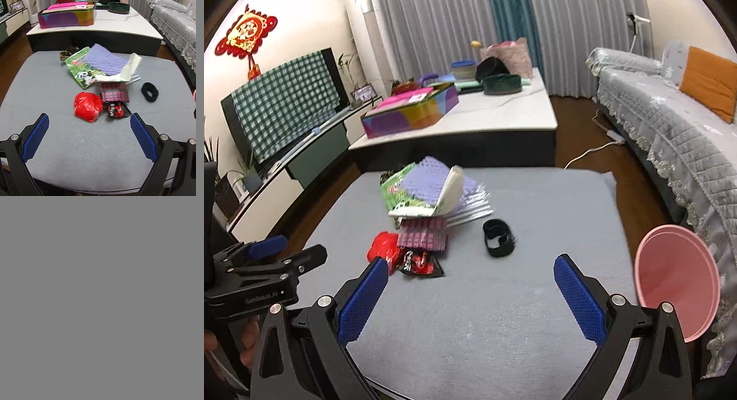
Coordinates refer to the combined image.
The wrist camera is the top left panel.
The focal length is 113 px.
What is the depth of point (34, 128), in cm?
7.9
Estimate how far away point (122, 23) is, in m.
0.442
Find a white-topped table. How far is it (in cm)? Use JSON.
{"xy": [108, 22], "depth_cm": 44.2}
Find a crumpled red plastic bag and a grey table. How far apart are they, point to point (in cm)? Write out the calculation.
Crumpled red plastic bag: at (88, 106), depth ≈ 26.5 cm
Grey table: at (53, 92), depth ≈ 32.8 cm
Difference across the image ≈ 11.0 cm
Depth difference = 32.8 − 26.5 = 6.3 cm
Total distance = √(difference across the image² + depth difference²) = √(11.0² + 6.3²) = 12.7 cm
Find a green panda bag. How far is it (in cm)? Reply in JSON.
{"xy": [84, 72], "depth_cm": 35.2}
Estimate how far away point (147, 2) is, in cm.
127.8
